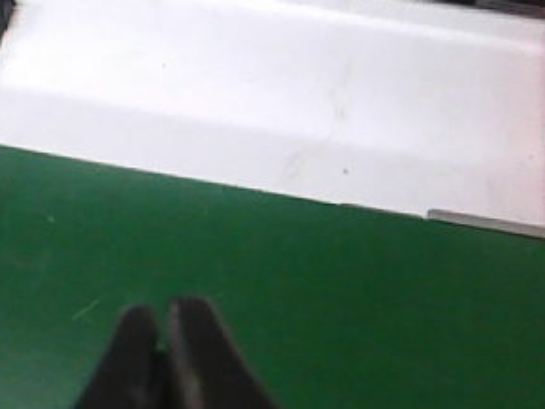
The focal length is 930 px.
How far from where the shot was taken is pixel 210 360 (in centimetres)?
9.8

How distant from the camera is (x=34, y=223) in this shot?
354 millimetres

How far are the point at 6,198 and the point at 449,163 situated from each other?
217mm

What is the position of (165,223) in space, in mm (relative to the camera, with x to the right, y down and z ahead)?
(-41, 7, 358)

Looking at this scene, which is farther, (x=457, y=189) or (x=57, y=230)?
(x=457, y=189)

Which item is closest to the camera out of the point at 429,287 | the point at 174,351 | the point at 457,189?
the point at 174,351

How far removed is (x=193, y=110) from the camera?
0.465 m

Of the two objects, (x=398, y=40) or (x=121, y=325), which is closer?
(x=121, y=325)

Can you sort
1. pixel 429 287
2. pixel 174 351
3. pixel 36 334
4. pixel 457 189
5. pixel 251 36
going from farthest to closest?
pixel 251 36 > pixel 457 189 > pixel 429 287 > pixel 36 334 > pixel 174 351

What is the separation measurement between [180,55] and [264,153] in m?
0.073

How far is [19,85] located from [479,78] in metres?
0.236

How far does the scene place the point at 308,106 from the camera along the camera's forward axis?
471 mm

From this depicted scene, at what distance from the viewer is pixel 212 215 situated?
0.362 metres

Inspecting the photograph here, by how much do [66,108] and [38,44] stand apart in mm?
45

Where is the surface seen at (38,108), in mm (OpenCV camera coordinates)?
(-118, -48, 457)

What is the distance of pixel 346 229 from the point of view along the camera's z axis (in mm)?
364

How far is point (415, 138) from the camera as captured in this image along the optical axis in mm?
468

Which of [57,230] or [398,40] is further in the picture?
[398,40]

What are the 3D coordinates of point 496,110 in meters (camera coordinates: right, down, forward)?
(0.111, -0.048, 0.481)

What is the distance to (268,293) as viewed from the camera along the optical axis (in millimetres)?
350

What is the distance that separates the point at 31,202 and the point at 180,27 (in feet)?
0.554

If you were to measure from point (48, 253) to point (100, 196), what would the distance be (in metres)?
0.031

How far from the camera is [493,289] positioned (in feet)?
1.177
